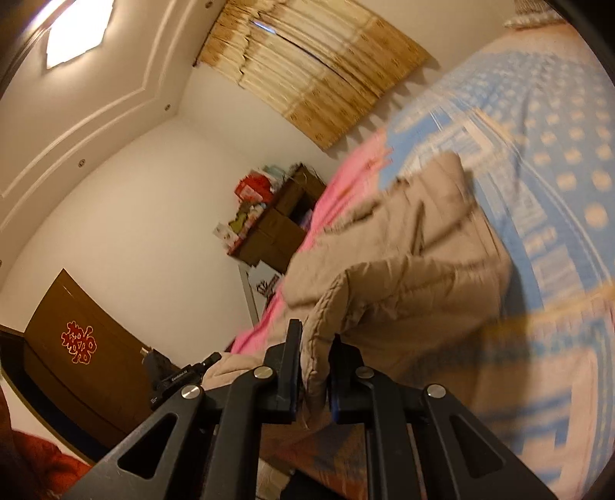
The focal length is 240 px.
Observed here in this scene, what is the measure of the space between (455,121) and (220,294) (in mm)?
2075

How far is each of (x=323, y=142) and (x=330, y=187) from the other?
131.8 centimetres

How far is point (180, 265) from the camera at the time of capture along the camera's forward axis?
1.891m

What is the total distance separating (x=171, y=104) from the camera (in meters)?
2.032

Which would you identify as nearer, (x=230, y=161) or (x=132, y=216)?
(x=132, y=216)

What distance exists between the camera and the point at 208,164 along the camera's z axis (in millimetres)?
2372

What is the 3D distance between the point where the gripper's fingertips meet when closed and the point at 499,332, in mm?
159

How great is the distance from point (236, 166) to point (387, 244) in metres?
2.675

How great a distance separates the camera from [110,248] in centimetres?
151.6

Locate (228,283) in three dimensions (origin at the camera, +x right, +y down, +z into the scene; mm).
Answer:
(-760, 184, 2105)

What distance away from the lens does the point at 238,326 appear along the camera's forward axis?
201.5 centimetres

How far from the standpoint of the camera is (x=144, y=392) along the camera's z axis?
1.269 meters

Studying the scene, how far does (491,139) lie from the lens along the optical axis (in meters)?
0.295

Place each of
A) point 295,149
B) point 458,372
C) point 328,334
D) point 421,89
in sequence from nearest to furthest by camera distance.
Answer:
point 328,334 < point 458,372 < point 421,89 < point 295,149

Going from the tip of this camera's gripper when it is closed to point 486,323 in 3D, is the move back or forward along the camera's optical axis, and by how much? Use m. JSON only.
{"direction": "forward", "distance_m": 0.028}

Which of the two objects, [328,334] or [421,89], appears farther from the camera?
[421,89]

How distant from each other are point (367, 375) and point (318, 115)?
91.65 inches

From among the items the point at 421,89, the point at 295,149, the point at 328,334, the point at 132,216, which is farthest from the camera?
the point at 295,149

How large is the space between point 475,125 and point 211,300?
2114 mm

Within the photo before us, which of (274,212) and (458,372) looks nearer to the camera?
(458,372)

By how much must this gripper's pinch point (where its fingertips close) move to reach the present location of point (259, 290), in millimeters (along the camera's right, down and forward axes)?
(-484, 221, 2076)

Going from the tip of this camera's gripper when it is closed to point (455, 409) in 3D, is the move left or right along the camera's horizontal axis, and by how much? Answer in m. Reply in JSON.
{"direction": "right", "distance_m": 0.043}

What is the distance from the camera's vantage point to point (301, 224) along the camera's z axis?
2.217m

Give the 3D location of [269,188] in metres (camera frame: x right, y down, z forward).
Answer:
(-0.438, -0.804, 2.441)

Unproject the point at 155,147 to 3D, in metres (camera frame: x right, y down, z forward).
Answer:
(-1.748, -1.304, 2.032)

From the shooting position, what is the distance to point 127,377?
1224mm

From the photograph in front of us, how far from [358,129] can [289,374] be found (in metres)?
2.304
